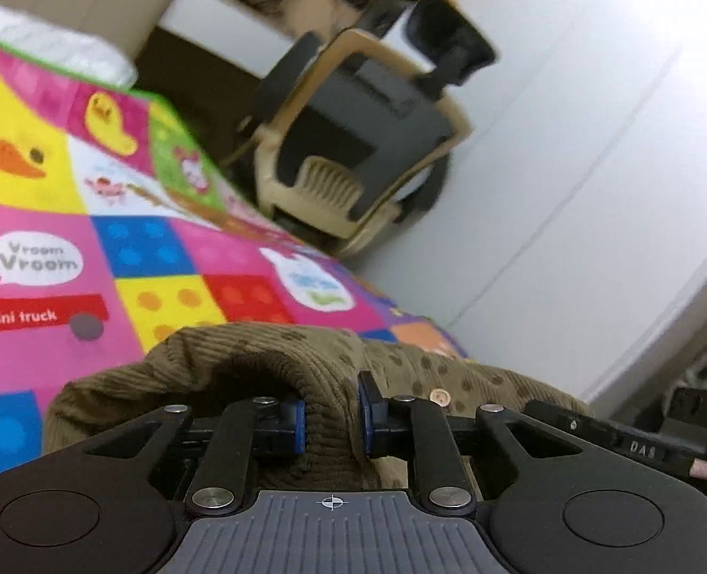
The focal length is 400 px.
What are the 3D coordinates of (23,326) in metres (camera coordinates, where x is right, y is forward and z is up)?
(-0.220, 0.203, -0.027)

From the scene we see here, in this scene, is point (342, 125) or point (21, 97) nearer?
point (21, 97)

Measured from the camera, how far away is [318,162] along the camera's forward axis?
1010mm

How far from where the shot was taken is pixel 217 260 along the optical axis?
409mm

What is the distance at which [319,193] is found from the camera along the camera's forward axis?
1.049m

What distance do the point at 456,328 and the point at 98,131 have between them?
89.6 cm

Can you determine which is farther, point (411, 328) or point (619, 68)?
point (619, 68)

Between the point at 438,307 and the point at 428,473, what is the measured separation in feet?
3.371

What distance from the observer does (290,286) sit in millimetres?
473

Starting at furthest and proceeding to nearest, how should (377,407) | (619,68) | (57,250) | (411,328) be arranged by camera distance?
(619,68) > (411,328) > (57,250) > (377,407)

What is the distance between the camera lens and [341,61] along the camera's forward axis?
82.1 cm

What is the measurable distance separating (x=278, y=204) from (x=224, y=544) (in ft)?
3.196

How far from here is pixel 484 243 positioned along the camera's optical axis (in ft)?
3.330

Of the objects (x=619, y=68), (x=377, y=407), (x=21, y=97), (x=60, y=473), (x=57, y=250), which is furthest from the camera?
(x=619, y=68)

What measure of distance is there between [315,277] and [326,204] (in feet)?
1.848

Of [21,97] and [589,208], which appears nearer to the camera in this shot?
[21,97]

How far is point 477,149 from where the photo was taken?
111.2 centimetres

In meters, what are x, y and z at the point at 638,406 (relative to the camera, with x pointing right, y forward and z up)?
(0.893, 0.992, -0.371)

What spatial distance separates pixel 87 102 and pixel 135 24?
1.969 ft

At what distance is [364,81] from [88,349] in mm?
861

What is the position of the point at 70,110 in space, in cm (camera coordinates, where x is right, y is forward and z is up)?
(-39.3, 42.3, 24.8)

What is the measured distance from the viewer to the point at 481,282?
99.4 cm

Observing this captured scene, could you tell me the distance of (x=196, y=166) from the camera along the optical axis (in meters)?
0.737
